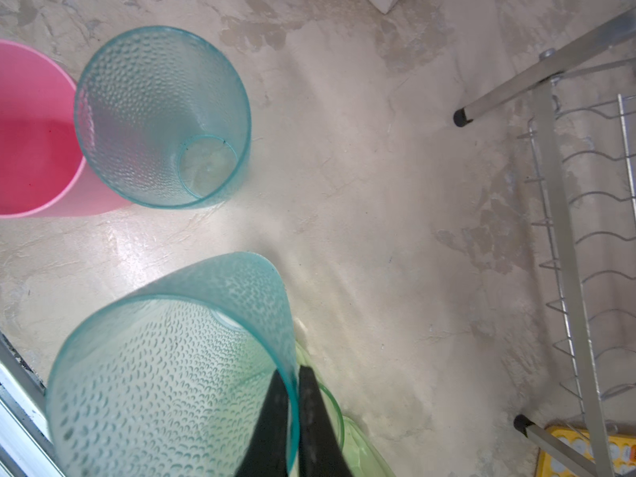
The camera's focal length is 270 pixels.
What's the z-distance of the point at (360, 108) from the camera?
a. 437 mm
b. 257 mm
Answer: b.
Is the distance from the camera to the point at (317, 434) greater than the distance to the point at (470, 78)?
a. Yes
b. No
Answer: b.
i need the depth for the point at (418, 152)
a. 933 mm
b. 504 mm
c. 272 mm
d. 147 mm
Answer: c.
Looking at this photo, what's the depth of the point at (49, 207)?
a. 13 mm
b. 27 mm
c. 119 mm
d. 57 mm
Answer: c.
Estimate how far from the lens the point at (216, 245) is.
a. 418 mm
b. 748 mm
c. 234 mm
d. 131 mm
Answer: c.
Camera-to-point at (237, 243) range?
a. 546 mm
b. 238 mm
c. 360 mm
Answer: b.
